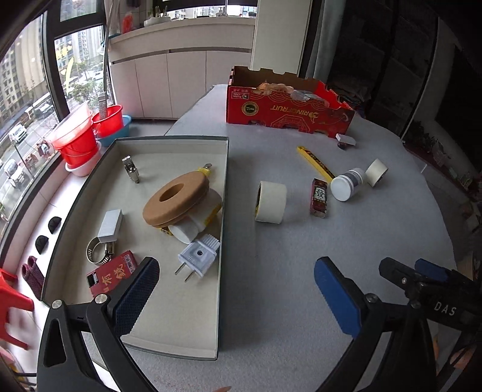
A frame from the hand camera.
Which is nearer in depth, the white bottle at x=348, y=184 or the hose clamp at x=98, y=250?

hose clamp

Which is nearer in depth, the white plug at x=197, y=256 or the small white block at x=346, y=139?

white plug

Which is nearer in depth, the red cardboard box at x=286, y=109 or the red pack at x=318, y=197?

red pack

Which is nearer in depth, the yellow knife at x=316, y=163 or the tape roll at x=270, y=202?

tape roll

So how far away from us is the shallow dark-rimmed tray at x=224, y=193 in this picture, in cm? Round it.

21

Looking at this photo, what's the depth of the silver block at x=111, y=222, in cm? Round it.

18

